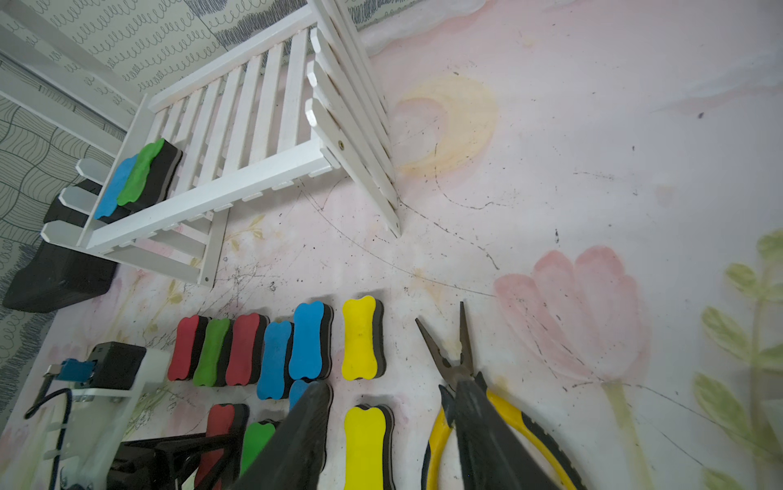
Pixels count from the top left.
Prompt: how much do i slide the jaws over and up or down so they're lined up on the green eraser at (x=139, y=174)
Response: Shift 9.5 inches left and 0.9 inches up.

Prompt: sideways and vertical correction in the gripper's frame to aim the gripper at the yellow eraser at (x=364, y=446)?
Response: The alignment correction needed for the yellow eraser at (x=364, y=446) in the tool frame is 0.8 inches left and 6.1 inches down.

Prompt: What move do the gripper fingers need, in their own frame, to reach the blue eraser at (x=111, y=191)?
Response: It's 11.2 inches left, 0.2 inches up and 8.0 inches forward.

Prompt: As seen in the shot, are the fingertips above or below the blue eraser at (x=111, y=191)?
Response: In the shot, the fingertips are below the blue eraser at (x=111, y=191).

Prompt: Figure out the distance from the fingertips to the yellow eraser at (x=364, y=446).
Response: 6.7 inches in a straight line.

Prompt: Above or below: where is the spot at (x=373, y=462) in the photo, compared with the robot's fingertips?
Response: In the photo, the spot at (x=373, y=462) is below the robot's fingertips.

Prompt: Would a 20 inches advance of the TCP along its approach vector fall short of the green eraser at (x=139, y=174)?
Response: no

